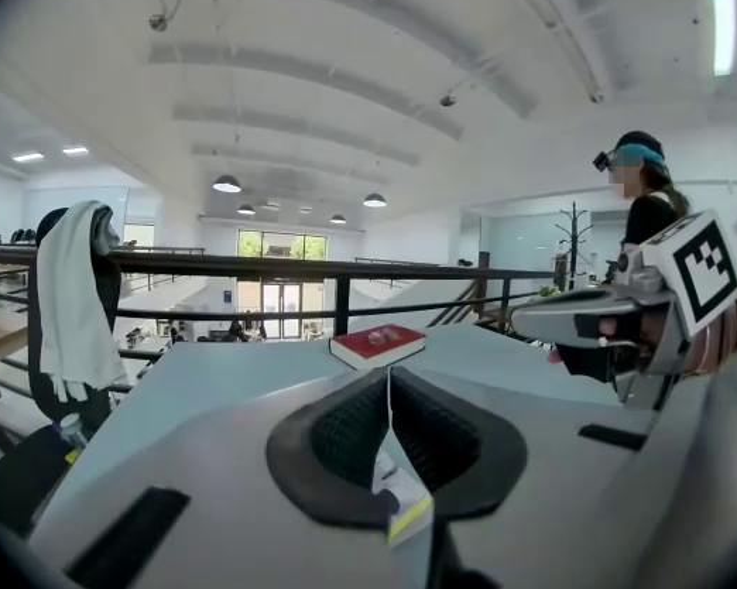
Straight-line distance, the point at x=573, y=314 to the point at x=528, y=360? (Unit: inches) Digits only.
Answer:
24.5
How far does the point at x=438, y=113 lie from the point of view of this shot? (Unit: inches) Digits only.
Answer:
113.3
In this picture, how far from the camera is the point at x=572, y=144? (Unit: inches) Digits only.
Answer:
72.0
By what amount is the point at x=528, y=360 deeper than the point at x=573, y=314? (Unit: inches) Digits only.
Answer:
18.0
